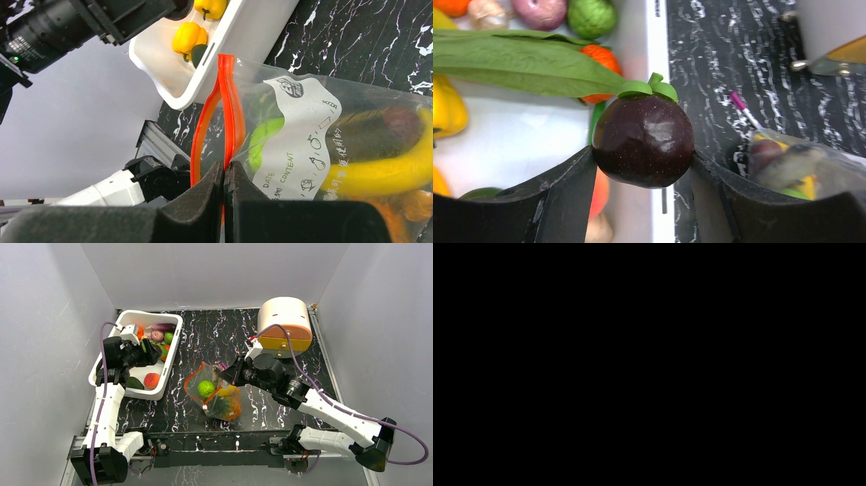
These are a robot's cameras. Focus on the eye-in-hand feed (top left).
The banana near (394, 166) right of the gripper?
Yes.
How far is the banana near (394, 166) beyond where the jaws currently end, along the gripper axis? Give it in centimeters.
Approximately 4.0 centimetres.
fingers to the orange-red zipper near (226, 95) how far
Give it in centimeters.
Approximately 4.3 centimetres.
